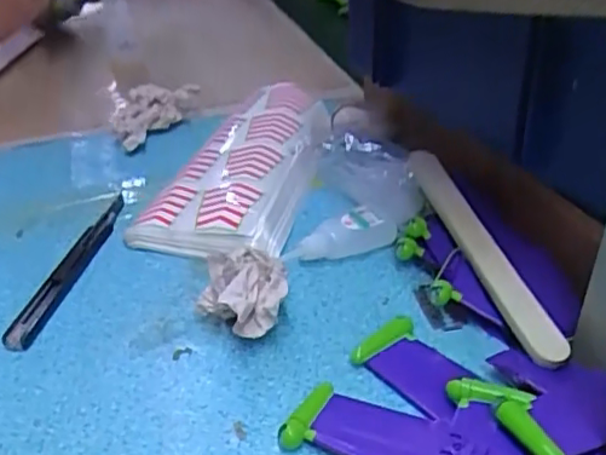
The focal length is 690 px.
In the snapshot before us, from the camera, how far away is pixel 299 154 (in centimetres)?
51.0

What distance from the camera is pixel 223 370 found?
371 millimetres

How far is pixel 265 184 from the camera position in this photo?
1.565ft

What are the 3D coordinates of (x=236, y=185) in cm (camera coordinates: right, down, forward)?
(-4.6, -2.9, 48.0)

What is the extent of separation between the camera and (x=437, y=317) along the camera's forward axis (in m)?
0.404

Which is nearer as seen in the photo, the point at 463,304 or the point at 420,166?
the point at 463,304

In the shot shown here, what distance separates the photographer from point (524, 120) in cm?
38.7

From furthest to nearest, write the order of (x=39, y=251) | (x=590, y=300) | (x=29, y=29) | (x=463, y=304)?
(x=29, y=29)
(x=39, y=251)
(x=463, y=304)
(x=590, y=300)

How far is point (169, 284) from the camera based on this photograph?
1.407 feet

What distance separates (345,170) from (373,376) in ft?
0.619

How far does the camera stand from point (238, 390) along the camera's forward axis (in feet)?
1.184

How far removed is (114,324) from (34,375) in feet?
0.178

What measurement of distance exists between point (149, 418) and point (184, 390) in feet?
0.078

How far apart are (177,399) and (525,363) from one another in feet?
0.601

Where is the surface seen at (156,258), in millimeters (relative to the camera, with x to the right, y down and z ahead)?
(-96, 20, 450)

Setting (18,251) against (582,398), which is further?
(18,251)

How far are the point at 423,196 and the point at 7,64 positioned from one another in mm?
451

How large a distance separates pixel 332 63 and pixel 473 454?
1.227ft

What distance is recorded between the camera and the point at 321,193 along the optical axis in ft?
1.658

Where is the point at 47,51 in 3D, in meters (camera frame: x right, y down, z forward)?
(-0.238, -0.164, 0.641)

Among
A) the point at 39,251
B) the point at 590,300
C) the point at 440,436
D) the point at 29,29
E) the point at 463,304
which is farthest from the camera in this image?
the point at 29,29

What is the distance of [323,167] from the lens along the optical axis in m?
0.505

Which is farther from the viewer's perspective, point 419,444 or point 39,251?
point 39,251
